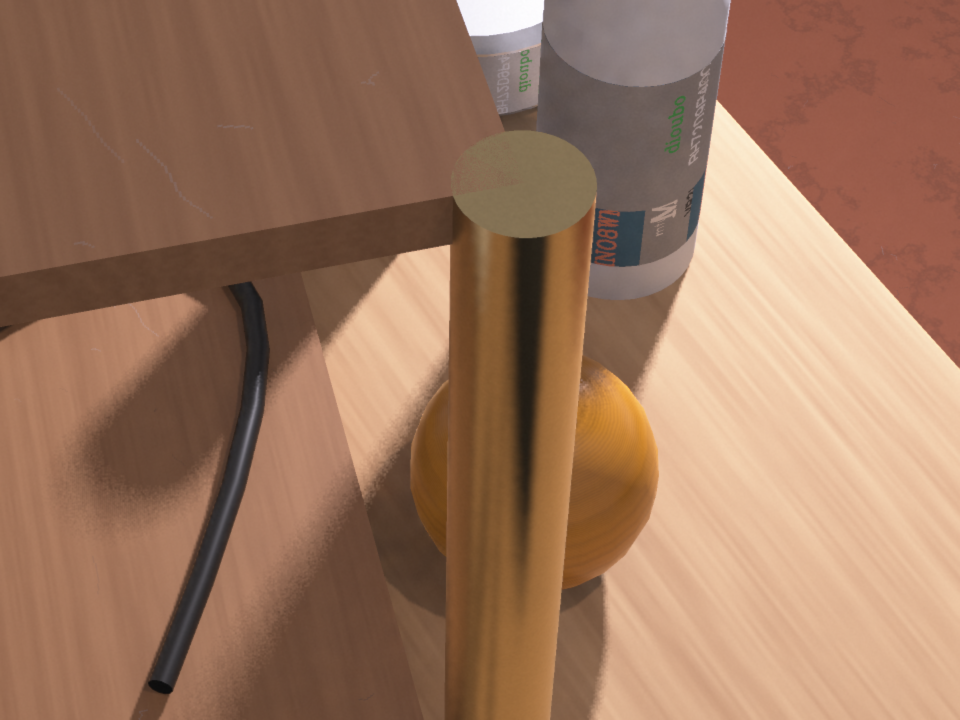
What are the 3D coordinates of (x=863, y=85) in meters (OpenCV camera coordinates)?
(0.312, -0.223, 1.808)

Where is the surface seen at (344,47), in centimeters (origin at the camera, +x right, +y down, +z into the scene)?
(-2.0, -4.6, 32.7)

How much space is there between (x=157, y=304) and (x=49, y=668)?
12.0 cm

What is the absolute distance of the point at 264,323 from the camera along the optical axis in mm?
619

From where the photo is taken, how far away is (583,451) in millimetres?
546

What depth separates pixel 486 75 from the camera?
26.52 inches

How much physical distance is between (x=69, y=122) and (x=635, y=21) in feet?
0.896

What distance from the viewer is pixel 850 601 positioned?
586 mm

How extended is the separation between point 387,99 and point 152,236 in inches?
1.62

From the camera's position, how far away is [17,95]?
0.319m

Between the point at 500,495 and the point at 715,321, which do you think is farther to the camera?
the point at 715,321

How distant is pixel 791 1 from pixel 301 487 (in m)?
1.356

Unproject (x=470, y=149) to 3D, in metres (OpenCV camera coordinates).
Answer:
(-0.001, -0.030, 0.314)

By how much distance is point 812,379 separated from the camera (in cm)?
63.2

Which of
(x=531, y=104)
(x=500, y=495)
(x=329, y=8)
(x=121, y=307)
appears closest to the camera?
(x=329, y=8)

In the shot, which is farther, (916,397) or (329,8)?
(916,397)

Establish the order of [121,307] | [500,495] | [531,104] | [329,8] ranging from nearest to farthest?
[329,8] < [500,495] < [121,307] < [531,104]

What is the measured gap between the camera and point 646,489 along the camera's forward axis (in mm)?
559

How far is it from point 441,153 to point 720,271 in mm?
351

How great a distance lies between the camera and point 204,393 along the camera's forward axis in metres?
0.610

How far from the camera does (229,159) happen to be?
1.024ft

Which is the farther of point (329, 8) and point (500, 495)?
point (500, 495)

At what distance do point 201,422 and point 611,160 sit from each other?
0.132m
